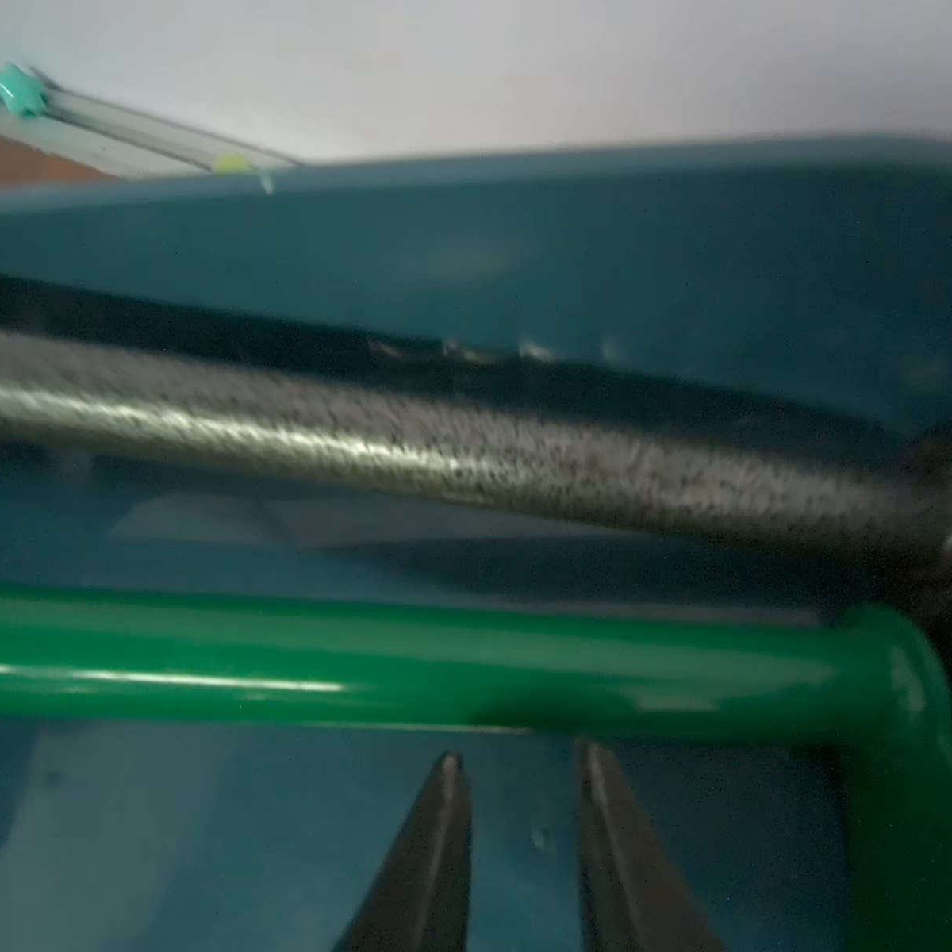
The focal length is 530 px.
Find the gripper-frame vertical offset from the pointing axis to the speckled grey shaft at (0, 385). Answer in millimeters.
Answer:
Up 56 millimeters.
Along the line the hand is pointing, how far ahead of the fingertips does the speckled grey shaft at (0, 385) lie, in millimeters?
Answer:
Roughly 42 millimeters.
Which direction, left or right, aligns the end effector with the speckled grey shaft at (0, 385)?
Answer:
Left.
